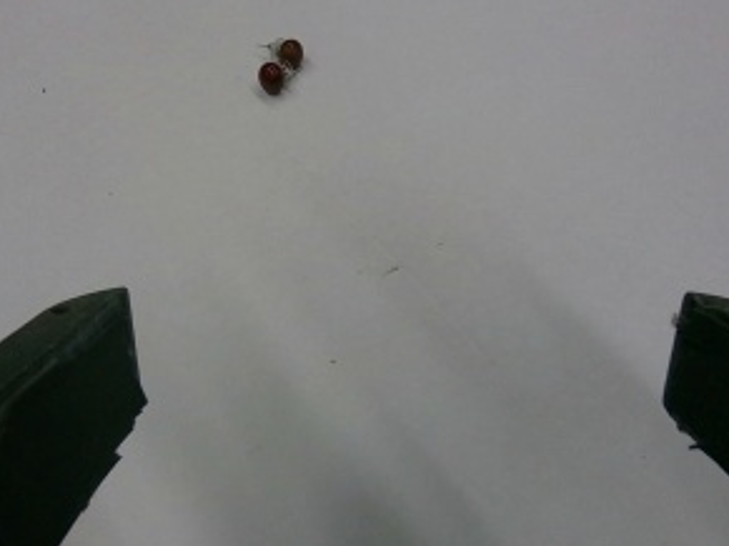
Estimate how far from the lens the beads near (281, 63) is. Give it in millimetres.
Looks like 223 millimetres.

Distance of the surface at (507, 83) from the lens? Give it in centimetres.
About 21.9 centimetres.

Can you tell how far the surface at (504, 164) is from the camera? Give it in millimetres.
It's about 200 millimetres away.

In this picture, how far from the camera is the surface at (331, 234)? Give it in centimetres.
18.5 centimetres from the camera.

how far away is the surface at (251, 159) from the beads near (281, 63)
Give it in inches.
About 2.0 inches, straight-line.

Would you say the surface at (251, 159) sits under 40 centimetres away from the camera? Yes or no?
yes

